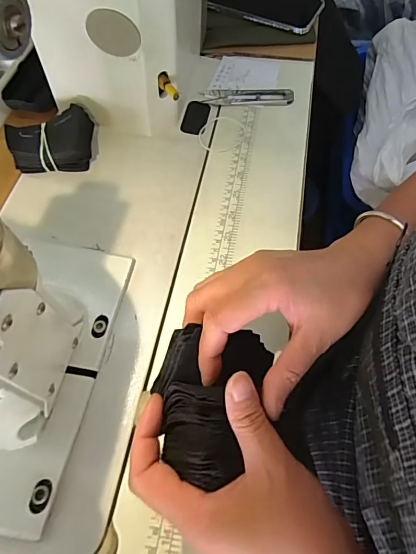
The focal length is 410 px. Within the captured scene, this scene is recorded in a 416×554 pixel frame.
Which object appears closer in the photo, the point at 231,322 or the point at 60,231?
the point at 231,322

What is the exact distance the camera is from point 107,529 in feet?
1.112

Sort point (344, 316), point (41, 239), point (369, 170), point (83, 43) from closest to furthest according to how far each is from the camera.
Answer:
1. point (344, 316)
2. point (83, 43)
3. point (41, 239)
4. point (369, 170)

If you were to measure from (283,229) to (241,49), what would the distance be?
11.00 inches

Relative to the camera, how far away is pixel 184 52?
49.9 cm

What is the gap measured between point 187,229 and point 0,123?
0.801 ft

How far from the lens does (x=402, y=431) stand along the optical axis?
0.225 meters

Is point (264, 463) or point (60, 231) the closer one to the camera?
point (264, 463)

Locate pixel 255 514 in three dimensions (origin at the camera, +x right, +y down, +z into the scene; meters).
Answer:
(0.026, 0.111, 0.237)

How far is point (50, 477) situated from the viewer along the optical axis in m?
0.342

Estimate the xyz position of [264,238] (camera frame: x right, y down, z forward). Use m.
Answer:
(0.057, -0.043, 0.405)

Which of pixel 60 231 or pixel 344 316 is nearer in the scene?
pixel 344 316

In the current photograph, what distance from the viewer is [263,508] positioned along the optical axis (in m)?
0.236

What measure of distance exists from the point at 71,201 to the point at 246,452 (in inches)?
11.53

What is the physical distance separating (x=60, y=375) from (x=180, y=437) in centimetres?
12.8

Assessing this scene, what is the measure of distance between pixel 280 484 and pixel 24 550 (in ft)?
0.637

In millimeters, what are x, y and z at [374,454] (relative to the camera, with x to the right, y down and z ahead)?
(119, 117, 313)

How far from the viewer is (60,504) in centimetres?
34.2

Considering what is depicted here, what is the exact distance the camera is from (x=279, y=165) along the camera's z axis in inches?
17.10

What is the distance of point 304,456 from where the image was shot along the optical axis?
0.486 metres

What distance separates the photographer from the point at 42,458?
1.129 ft

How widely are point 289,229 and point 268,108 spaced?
168 millimetres

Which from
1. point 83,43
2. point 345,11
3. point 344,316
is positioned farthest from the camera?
point 345,11
